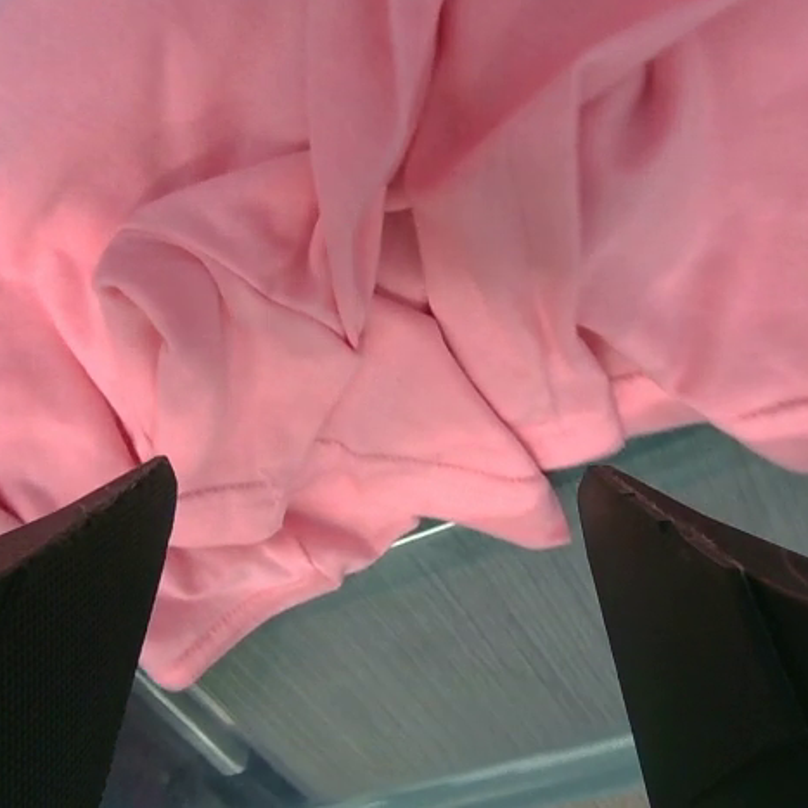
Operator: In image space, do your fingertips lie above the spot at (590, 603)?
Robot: yes
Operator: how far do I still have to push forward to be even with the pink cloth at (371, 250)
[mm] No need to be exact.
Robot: 36
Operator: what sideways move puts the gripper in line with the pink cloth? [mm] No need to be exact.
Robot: 2 to the left
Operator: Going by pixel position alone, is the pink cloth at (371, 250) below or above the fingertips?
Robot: above
